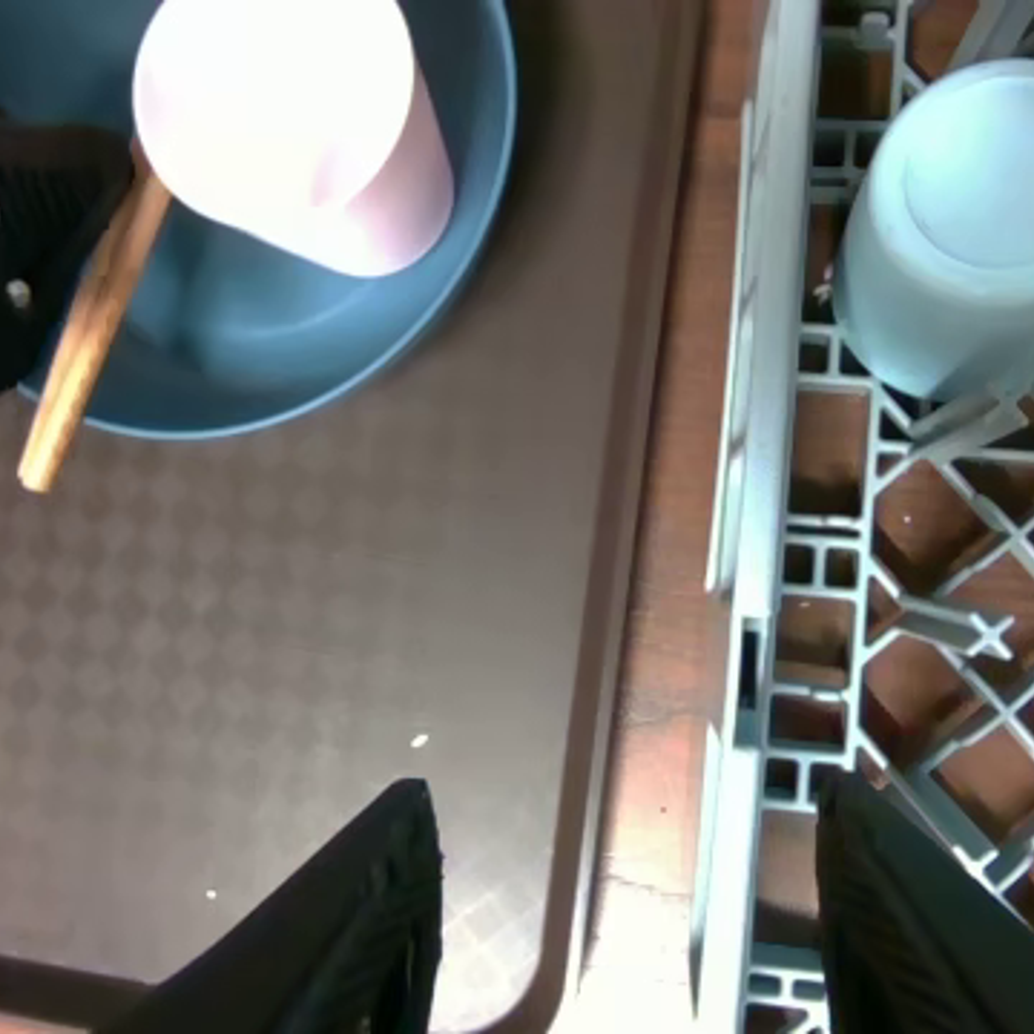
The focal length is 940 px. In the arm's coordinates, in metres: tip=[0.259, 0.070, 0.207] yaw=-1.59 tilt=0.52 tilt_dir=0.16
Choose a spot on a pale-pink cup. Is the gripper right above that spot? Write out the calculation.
Pale-pink cup: at (285, 116)
Spot straight below the gripper: (675, 672)
Error right in the picture ≈ -0.098 m
Error up in the picture ≈ 0.148 m
Picture right, in the arm's axes = (cos(yaw), sin(yaw)) = (cos(-1.59), sin(-1.59)) = (-0.019, -1.000)
Picture up, in the arm's axes = (-sin(yaw), cos(yaw)) = (1.000, -0.019)
Move = error right * picture right + error up * picture up = -0.098 * (-0.019, -1.000) + 0.148 * (1.000, -0.019) = (0.150, 0.095) m
Goal = tip + move = (0.259, 0.070) + (0.150, 0.095) = (0.409, 0.165) m
Length of the move = sqrt(0.150^2 + 0.095^2) = 0.178 m
Lined up (within 0.02 m)? 0.178 >= 0.02, so no
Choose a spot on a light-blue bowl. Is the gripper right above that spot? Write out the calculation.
Light-blue bowl: at (259, 331)
Spot straight below the gripper: (675, 672)
Error right in the picture ≈ -0.145 m
Error up in the picture ≈ 0.116 m
Picture right, in the arm's axes = (cos(yaw), sin(yaw)) = (cos(-1.59), sin(-1.59)) = (-0.019, -1.000)
Picture up, in the arm's axes = (-sin(yaw), cos(yaw)) = (1.000, -0.019)
Move = error right * picture right + error up * picture up = -0.145 * (-0.019, -1.000) + 0.116 * (1.000, -0.019) = (0.119, 0.143) m
Goal = tip + move = (0.259, 0.070) + (0.119, 0.143) = (0.378, 0.213) m
Length of the move = sqrt(0.119^2 + 0.143^2) = 0.186 m
Lined up (within 0.02 m)? 0.186 >= 0.02, so no
